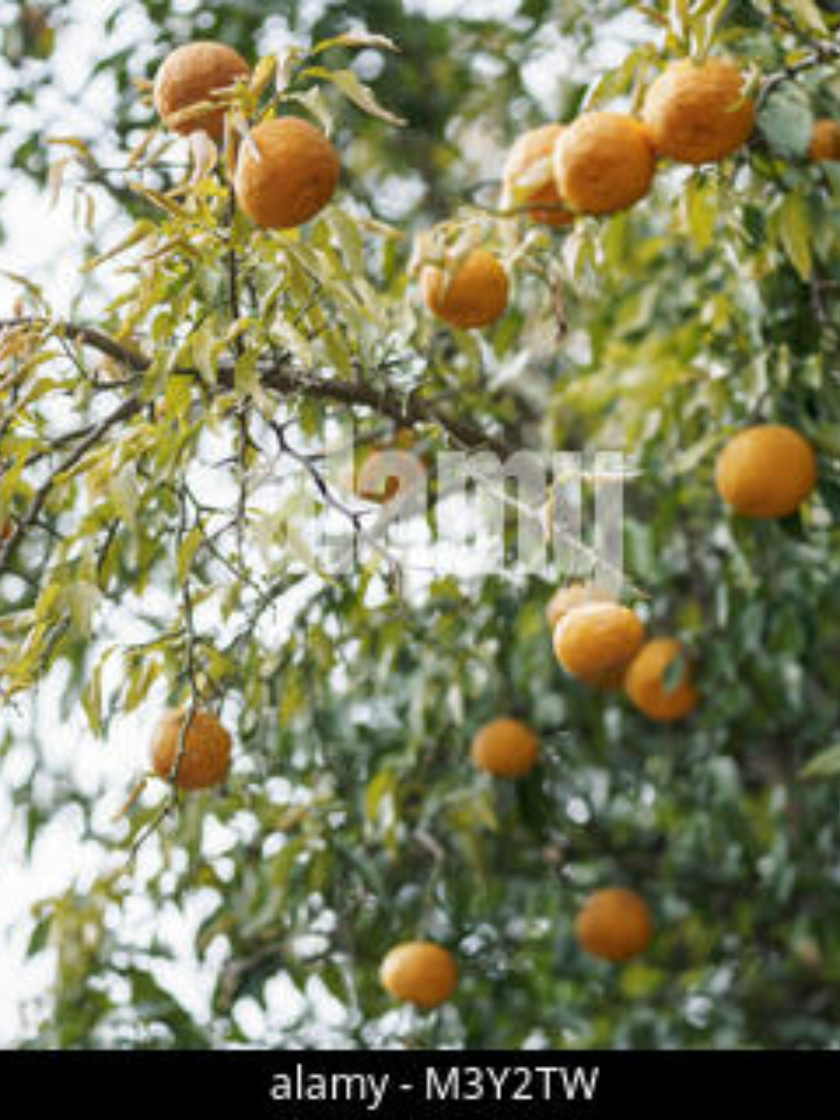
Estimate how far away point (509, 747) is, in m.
2.412
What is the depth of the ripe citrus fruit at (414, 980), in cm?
229.7
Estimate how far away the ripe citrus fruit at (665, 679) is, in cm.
260.5
